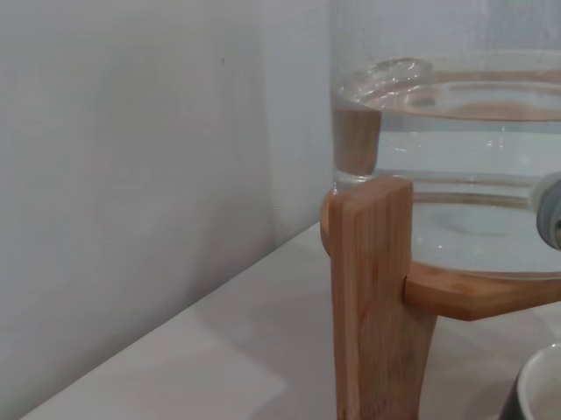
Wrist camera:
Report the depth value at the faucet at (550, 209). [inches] around 7.7 inches
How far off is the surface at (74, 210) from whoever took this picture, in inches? around 12.1 inches
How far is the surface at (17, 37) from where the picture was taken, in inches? around 10.2 inches
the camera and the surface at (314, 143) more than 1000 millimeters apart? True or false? false
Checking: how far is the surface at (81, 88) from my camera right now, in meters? around 0.293 meters
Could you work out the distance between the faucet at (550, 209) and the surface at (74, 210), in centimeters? around 24.2 centimeters
